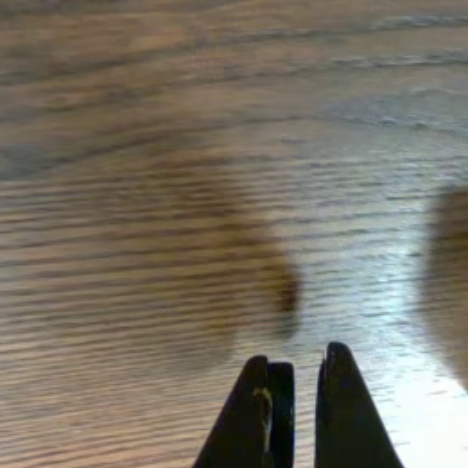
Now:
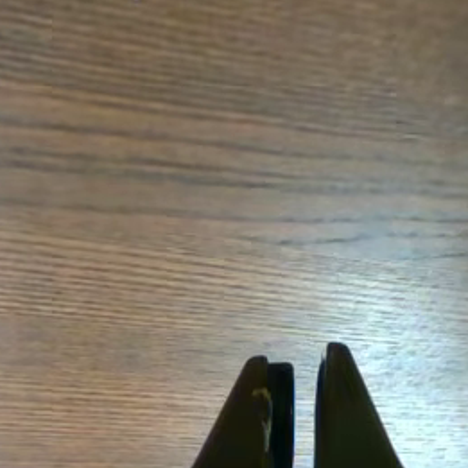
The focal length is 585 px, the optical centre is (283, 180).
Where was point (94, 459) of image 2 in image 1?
out of view
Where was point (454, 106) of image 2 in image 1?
out of view
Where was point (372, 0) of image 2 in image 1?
out of view
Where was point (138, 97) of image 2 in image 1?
out of view
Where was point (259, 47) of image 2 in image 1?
out of view
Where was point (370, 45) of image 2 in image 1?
out of view
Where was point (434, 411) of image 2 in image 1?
hidden
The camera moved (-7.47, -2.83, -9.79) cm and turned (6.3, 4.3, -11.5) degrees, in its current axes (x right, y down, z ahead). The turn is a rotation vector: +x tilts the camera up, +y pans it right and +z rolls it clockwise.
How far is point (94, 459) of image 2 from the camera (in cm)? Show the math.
In image 1: out of view, so can't triangulate
Depth by eye: about 18.3 cm
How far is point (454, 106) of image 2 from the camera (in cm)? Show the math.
In image 1: out of view, so can't triangulate
Depth by eye: about 15.6 cm
